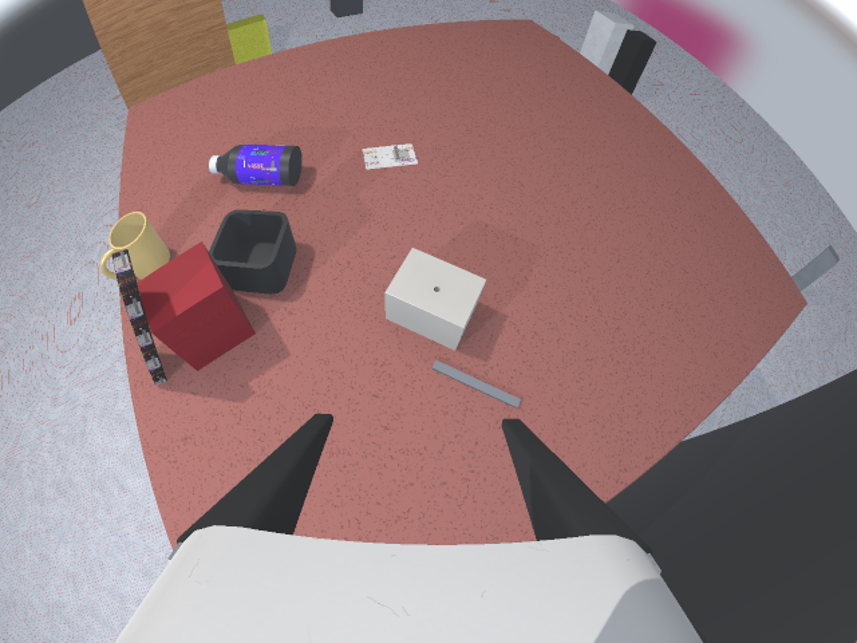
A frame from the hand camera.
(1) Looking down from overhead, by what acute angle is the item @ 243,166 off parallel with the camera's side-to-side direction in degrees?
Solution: 5
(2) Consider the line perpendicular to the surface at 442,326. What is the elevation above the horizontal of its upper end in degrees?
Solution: 1
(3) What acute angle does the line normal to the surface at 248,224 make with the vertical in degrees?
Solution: 90
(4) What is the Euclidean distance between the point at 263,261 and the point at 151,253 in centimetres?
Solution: 17
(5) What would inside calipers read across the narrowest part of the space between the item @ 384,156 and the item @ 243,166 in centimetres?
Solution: 10
